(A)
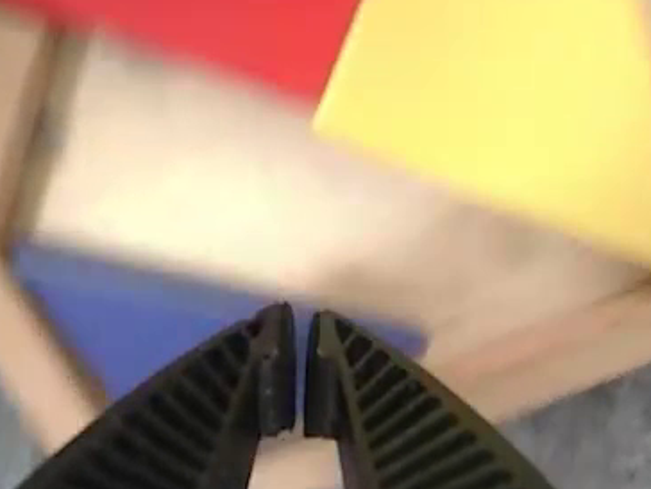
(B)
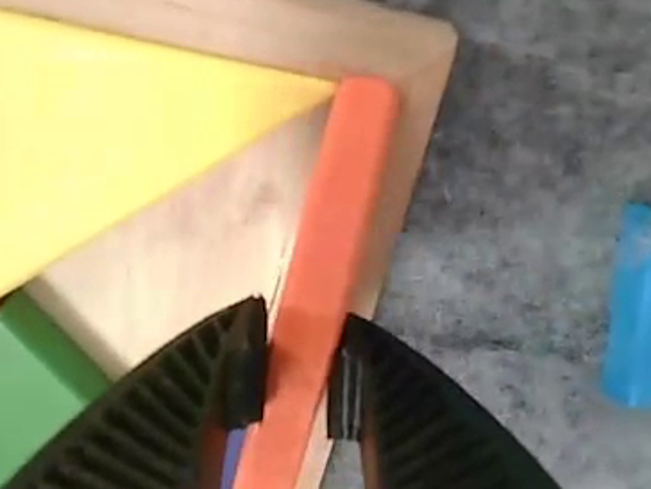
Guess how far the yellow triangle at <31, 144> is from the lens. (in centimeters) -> 12.1
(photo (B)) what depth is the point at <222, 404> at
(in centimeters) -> 10.9
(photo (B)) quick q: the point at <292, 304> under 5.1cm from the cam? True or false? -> false
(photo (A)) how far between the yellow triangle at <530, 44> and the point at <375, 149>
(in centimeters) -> 2.7
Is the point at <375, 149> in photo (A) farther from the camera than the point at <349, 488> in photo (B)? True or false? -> false
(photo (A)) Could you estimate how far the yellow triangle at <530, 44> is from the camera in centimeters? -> 11.3
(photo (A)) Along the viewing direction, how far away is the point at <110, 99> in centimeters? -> 12.2
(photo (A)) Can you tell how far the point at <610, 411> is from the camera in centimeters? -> 14.9
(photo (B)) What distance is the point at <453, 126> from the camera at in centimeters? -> 12.8
